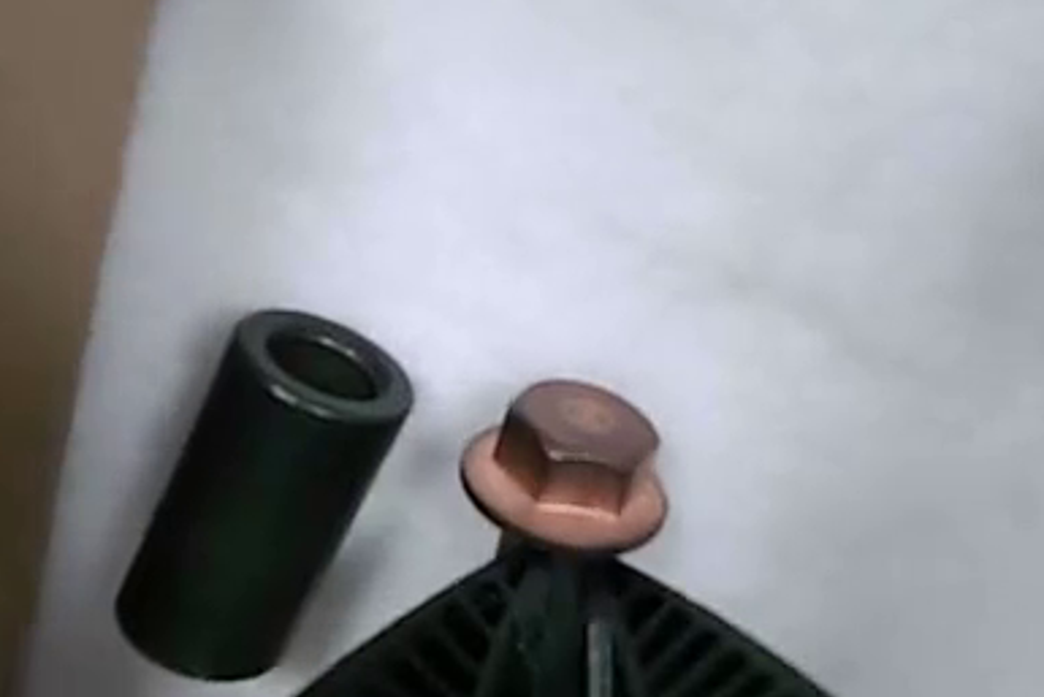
Splitting the image down the middle and listing items per half, on which half's list, left or right, does the loose black sleeve at pixel <264, 497> not appear?
Answer:
right
If a cursor moved straight across the picture from left to right, would it pass the loose black sleeve at pixel <264, 497> before the copper bolt at pixel <568, 467>?
Answer:
yes
